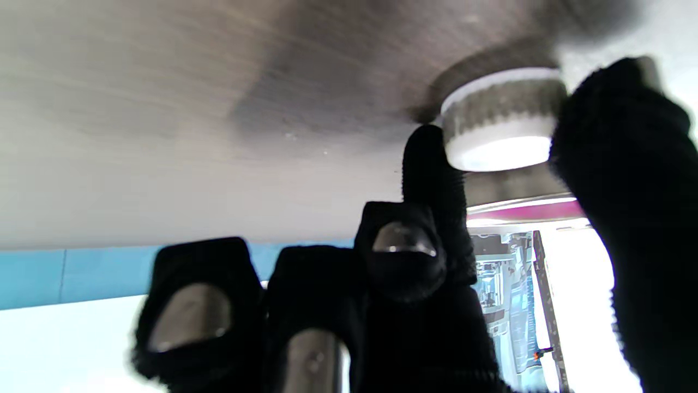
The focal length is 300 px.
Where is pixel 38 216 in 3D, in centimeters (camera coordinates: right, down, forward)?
(-18.7, 1.4, 17.2)

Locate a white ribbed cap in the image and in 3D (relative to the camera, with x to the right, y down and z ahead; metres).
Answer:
[499, 125], at (0.038, -0.018, 0.079)

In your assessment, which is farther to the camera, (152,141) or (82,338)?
(82,338)

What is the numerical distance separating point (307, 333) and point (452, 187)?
0.067 meters

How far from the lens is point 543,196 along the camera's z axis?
125 millimetres

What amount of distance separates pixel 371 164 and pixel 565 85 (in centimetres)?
7.1

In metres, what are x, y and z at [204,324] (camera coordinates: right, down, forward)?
(-0.034, 0.029, 0.066)

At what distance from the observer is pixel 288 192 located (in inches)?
6.51

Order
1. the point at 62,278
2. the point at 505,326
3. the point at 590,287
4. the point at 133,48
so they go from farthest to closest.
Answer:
1. the point at 590,287
2. the point at 505,326
3. the point at 62,278
4. the point at 133,48

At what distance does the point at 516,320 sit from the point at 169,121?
4.077ft

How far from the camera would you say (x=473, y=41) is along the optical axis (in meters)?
0.057

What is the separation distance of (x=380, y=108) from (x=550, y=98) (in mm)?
45

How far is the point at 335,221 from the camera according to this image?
0.297 m

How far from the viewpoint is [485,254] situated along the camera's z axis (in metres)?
0.981

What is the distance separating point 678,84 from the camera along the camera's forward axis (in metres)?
0.080

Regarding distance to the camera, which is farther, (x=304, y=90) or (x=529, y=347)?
(x=529, y=347)

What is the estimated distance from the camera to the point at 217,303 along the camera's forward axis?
0.224ft

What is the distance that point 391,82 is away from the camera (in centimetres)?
6.8
